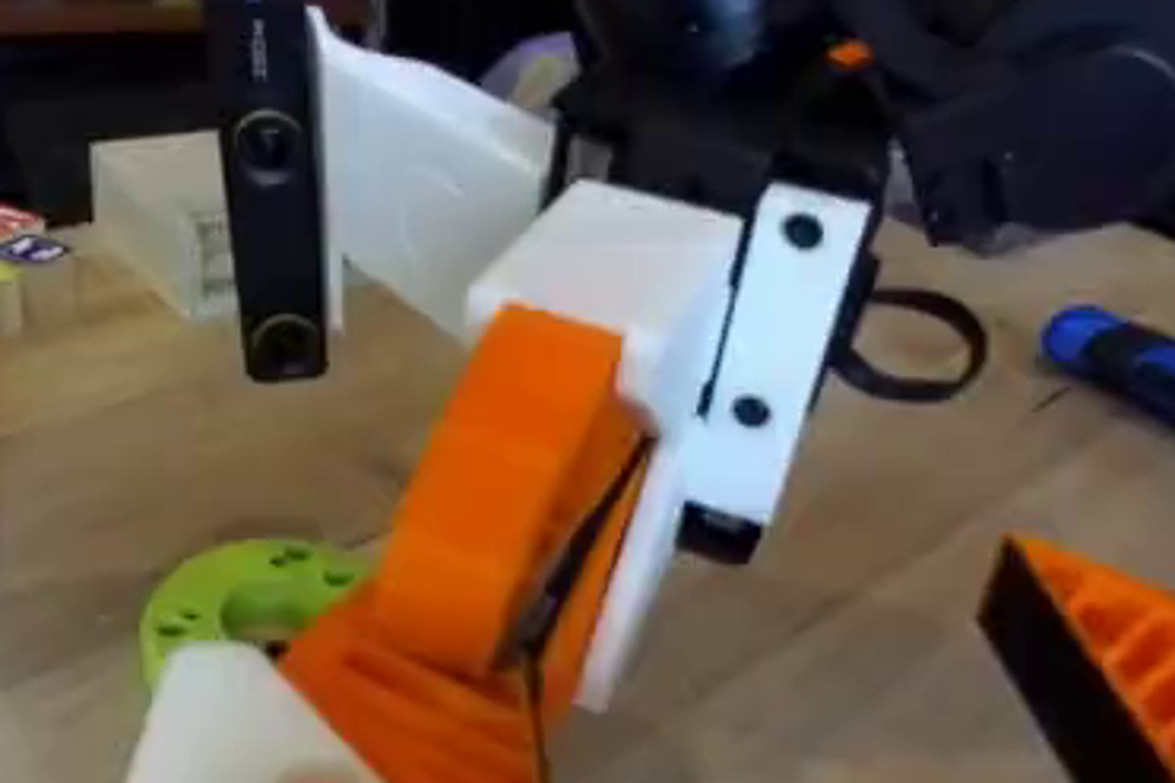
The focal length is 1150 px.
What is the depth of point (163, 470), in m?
0.49
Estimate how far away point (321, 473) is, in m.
0.51
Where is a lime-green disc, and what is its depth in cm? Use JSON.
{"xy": [248, 603], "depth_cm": 41.3}
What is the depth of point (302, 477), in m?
0.50
